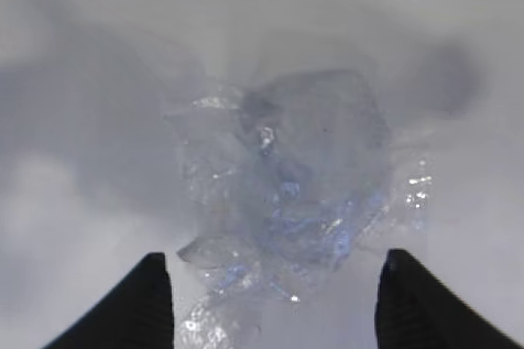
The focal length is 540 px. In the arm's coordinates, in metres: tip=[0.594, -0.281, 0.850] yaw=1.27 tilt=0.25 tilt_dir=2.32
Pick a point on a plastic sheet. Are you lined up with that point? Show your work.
Plastic sheet: pixel (287, 196)
Spot straight below the gripper: (248, 196)
Error right in the picture ≈ 0.013 m
Error up in the picture ≈ 0.000 m
Picture right, in the arm's axes = (cos(yaw), sin(yaw)) = (cos(1.27), sin(1.27)) = (0.296, 0.955)
Picture up, in the arm's axes = (-sin(yaw), cos(yaw)) = (-0.955, 0.296)
Move = error right × picture right + error up × picture up = 0.013 × (0.296, 0.955) + 0.000 × (-0.955, 0.296) = (0.004, 0.012) m
Target = tip + move = (0.594, -0.281) + (0.004, 0.012) = (0.598, -0.269) m
Distance to move = √(0.004² + 0.012²) = 0.013 m
Lined up (within 0.02 m)? 0.013 < 0.02, so yes
